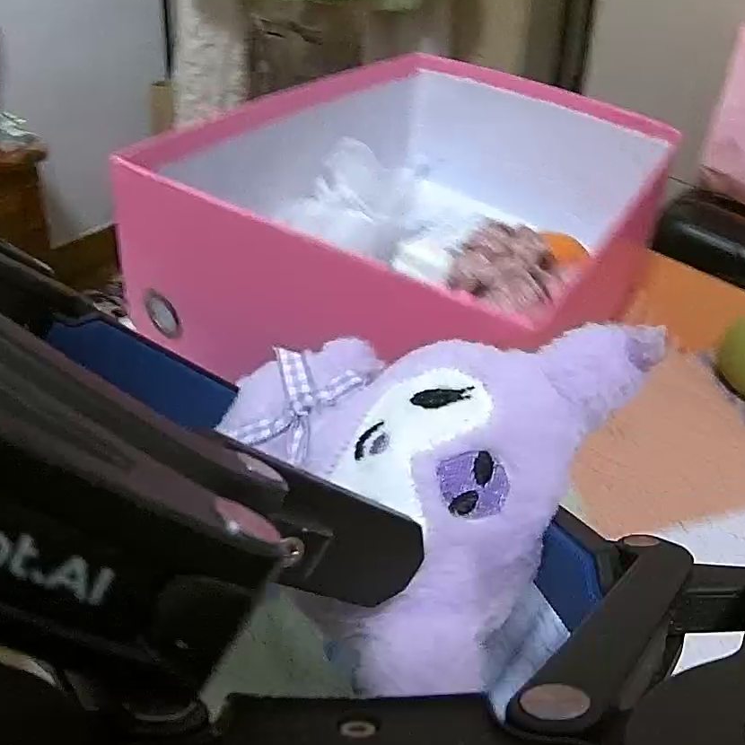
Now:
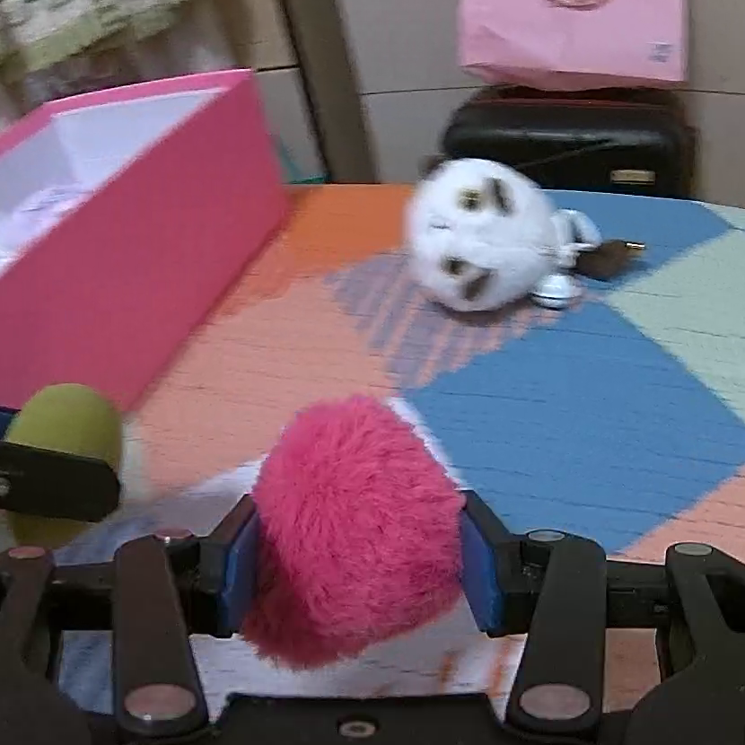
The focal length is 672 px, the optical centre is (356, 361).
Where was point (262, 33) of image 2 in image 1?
[486, 49]
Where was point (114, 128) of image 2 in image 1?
[482, 114]
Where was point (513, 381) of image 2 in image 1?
out of view
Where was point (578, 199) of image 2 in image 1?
out of view
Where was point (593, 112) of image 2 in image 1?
out of view
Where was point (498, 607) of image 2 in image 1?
on the gripper
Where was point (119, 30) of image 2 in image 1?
out of view
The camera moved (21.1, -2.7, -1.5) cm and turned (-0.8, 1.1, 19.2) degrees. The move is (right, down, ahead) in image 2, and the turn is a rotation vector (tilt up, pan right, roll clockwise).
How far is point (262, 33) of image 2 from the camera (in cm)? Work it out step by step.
In image 1: (486, 49)
Lens distortion: too large to triangulate
Depth by eye ≈ 123.5 cm
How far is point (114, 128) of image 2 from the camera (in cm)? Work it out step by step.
In image 1: (482, 114)
Lens distortion: too large to triangulate
Depth by eye ≈ 47.6 cm
